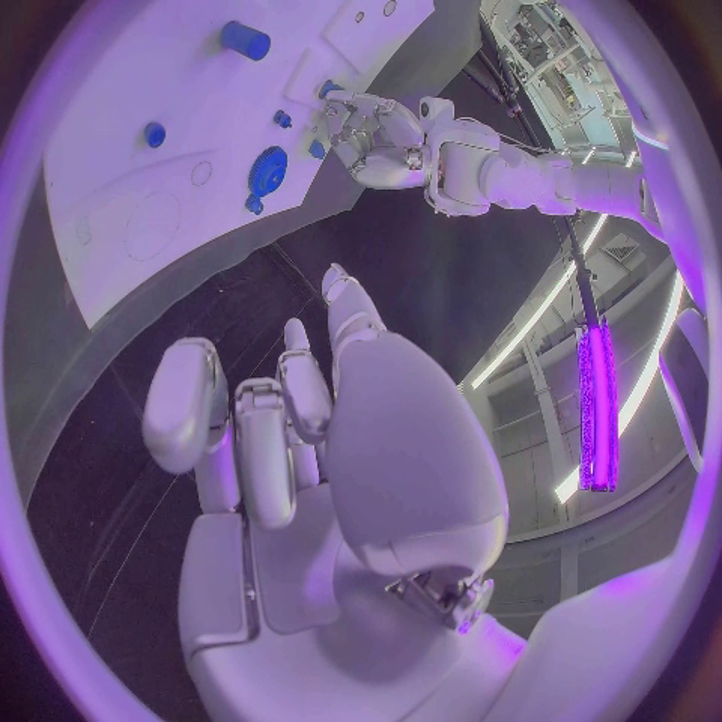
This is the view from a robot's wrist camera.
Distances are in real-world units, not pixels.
The distance separating point column 406, row 203 and point column 503, row 452 is roughly 292 cm.
The depth of point column 373, row 259 is 110 cm.
Point column 406, row 203 appears at a camera distance of 93 cm.
Seen from the camera, point column 461, row 346 lies at a depth of 123 cm.
Of point column 497, row 235 and point column 503, row 452, the shallower in depth is point column 497, row 235.
Point column 531, row 381 lies at roughly 233 cm from the camera.
In the real scene, point column 530, row 352 and point column 461, row 346 are separated by 207 cm, point to point.
Point column 530, row 352 has a depth from the camera of 224 cm.
